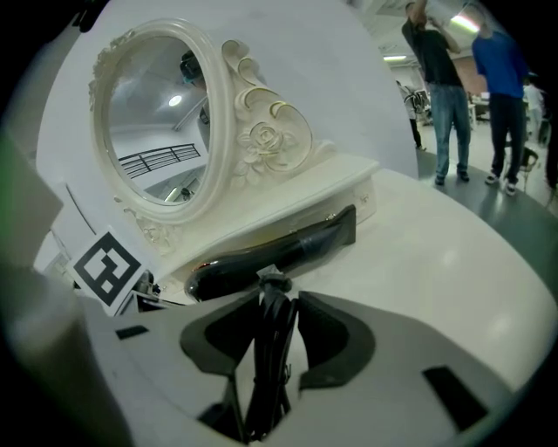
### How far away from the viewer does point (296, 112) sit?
20.1cm from the camera.

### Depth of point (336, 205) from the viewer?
Its depth is about 18.1cm.

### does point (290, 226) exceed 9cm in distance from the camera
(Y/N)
Y

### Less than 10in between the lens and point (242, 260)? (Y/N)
Y

